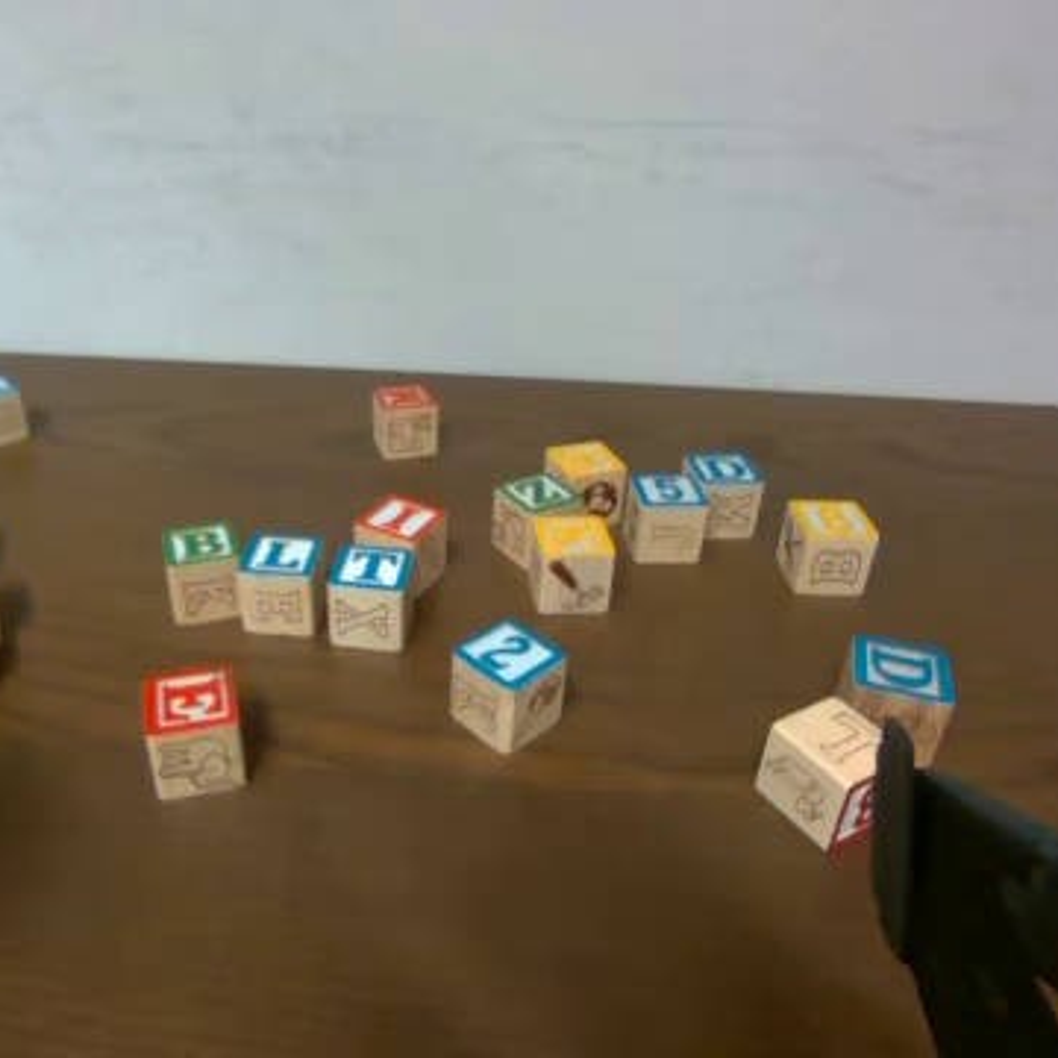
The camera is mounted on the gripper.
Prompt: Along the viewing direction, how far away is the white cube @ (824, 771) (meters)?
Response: 0.287 meters

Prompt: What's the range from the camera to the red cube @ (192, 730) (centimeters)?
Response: 30.4 centimeters

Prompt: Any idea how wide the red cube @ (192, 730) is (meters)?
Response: 0.029 meters

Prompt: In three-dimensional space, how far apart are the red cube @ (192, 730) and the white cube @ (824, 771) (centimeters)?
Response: 19.5 centimeters

